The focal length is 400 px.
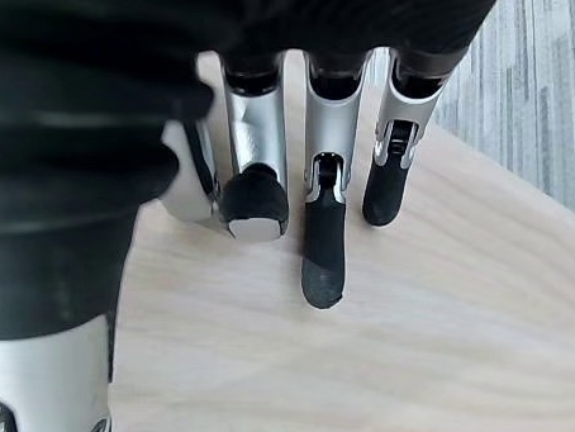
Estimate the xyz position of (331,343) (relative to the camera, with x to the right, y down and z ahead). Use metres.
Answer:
(0.017, 0.050, 0.154)

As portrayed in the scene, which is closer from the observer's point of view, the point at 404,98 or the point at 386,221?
the point at 404,98

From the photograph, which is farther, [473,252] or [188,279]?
[473,252]

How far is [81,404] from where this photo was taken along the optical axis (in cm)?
6.6

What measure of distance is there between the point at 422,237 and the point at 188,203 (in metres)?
0.121

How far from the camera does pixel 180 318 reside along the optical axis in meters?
0.122

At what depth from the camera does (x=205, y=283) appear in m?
0.130

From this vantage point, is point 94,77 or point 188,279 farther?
point 188,279

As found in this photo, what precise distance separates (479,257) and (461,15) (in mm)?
166

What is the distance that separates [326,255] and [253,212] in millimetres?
38

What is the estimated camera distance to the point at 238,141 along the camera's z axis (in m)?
0.129

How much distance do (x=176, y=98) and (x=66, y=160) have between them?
18 mm

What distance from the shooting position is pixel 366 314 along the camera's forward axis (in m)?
0.169

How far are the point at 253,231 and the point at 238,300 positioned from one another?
0.026 metres

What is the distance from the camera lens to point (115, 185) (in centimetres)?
5.4

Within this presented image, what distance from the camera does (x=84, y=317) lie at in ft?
0.195

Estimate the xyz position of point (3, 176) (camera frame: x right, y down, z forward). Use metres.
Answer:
(-0.033, -0.005, 0.044)

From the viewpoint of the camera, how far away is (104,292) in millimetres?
62

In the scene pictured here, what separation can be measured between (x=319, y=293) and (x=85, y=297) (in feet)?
0.320

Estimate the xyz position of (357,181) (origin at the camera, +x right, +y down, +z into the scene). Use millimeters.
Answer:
(30, -14, 181)

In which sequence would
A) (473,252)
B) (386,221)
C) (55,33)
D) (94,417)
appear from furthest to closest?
1. (473,252)
2. (386,221)
3. (94,417)
4. (55,33)

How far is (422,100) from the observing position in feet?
0.445

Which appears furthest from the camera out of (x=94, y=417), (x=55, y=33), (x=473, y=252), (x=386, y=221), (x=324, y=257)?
(x=473, y=252)
